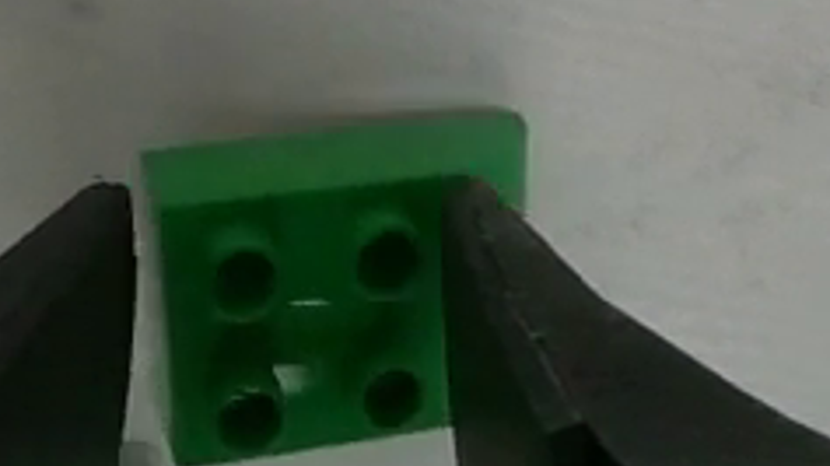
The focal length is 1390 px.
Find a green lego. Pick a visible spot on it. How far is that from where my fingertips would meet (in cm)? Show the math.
Where the fingertips would meet: at (287, 210), depth ≈ 14.9 cm
Green lego: at (302, 303), depth ≈ 15.1 cm
Ahead = object depth − fingertip depth = 15.1 − 14.9 = 0.2 cm
Right of the fingertips ≈ 0.2 cm
Down from the fingertips ≈ 1.0 cm
Total distance = √(ahead² + right² + down²) = √(0.2² + 0.2² + 1.0²) = 1.0 cm
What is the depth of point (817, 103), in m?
0.176
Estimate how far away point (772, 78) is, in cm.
17.5
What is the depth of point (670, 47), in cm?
17.4
